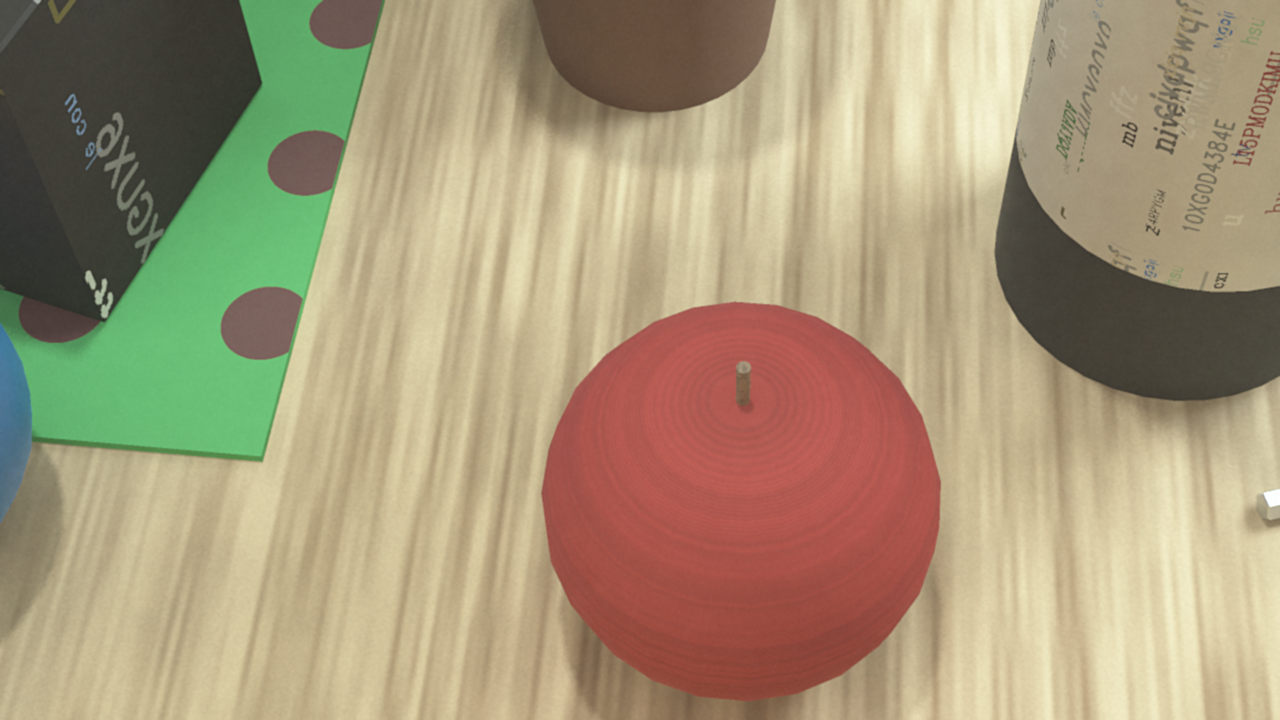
Prompt: Of the point at (240, 146) and the point at (1088, 275), which sits deeper in the scene?
Response: It would be the point at (240, 146).

Prompt: Depth reading at the point at (1140, 87)? (Unit: inches)
Response: Maybe 14.0 inches.

Prompt: What distance is there between the point at (1088, 275) and the point at (533, 478)? (Unit: inches)
Response: ~4.9 inches

Prompt: Tell me the distance between the camera and the point at (798, 464). (Unit: inches)
Response: Roughly 13.3 inches from the viewpoint.

Prompt: Which is further off, the point at (533, 478) or the point at (732, 369)?
Response: The point at (533, 478) is the more distant one.

Prompt: depth from camera for the point at (1138, 369)
(Unit: inches)
Response: It's about 16.4 inches away.

